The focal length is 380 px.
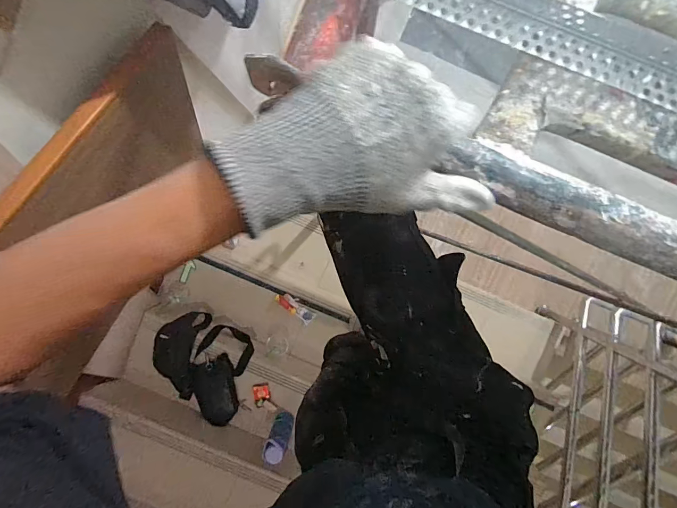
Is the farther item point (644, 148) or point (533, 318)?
point (533, 318)

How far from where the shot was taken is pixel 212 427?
4.862 feet

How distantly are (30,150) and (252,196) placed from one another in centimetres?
77.6

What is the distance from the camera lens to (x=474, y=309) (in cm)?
180.6

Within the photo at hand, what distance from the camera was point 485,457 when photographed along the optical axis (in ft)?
1.715

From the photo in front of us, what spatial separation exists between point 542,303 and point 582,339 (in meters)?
0.351

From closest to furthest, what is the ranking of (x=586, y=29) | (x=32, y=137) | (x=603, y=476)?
(x=586, y=29)
(x=32, y=137)
(x=603, y=476)

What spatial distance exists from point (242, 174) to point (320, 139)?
0.160ft

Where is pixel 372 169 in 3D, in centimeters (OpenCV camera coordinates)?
(2.1, -5.2, 23.2)

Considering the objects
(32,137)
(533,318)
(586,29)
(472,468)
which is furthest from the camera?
(533,318)

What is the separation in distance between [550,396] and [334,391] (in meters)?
1.458

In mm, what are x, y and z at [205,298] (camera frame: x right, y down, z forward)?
(-582, 191, 1637)

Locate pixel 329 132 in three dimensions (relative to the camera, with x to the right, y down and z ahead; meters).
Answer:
(-0.005, -0.071, 0.219)

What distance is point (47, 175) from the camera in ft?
2.378

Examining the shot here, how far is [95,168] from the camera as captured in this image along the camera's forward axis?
0.823m

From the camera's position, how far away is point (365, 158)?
228mm

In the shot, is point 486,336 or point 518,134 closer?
point 518,134

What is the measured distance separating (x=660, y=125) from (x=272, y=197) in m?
0.281

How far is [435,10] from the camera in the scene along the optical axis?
0.877ft

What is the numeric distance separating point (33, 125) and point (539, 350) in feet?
6.692

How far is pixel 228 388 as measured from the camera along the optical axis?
1.501m

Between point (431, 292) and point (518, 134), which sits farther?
point (431, 292)

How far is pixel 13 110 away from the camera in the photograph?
0.684 m
